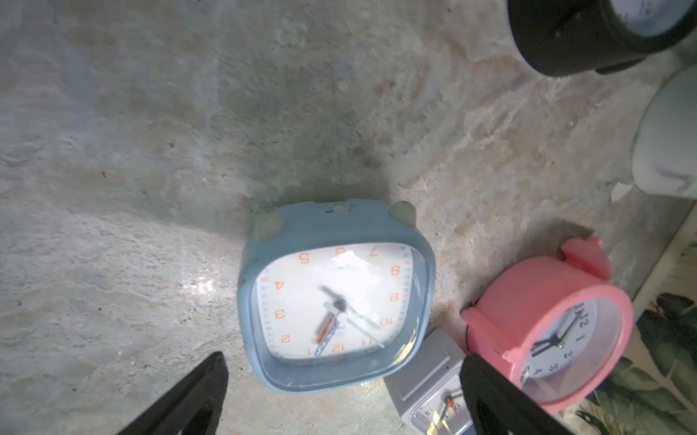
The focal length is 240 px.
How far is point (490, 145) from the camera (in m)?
0.155
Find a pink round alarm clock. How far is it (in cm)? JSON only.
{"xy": [519, 332], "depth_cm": 16.1}
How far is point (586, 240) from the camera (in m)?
0.191
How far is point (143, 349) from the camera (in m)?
0.142
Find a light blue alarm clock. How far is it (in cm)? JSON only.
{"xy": [337, 274], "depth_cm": 11.1}
